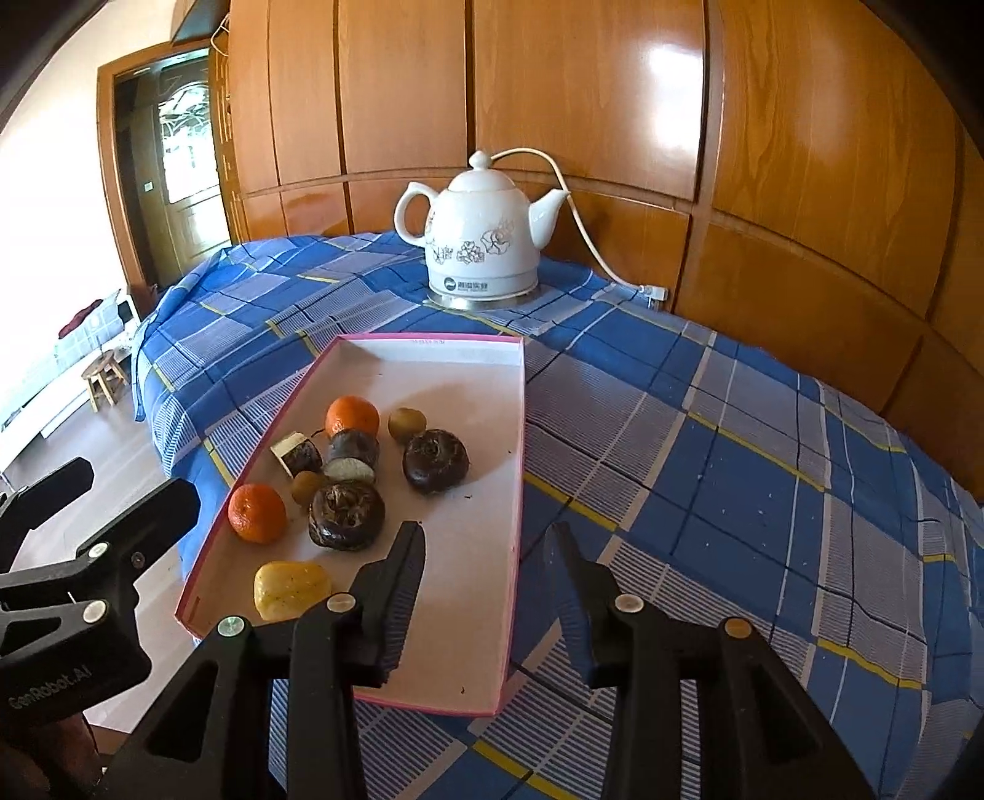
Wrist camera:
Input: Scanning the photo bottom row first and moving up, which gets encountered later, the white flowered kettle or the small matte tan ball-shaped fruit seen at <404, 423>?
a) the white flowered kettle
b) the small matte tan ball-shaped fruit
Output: a)
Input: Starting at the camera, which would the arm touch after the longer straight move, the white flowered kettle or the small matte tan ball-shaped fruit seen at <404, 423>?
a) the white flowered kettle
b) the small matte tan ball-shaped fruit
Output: a)
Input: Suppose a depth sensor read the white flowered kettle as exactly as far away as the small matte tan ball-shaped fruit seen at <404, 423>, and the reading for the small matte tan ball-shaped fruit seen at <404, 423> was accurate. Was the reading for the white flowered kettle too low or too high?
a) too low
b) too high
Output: a)
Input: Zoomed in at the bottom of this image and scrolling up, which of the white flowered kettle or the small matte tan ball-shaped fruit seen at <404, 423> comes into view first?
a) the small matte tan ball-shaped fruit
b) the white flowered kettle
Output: a)
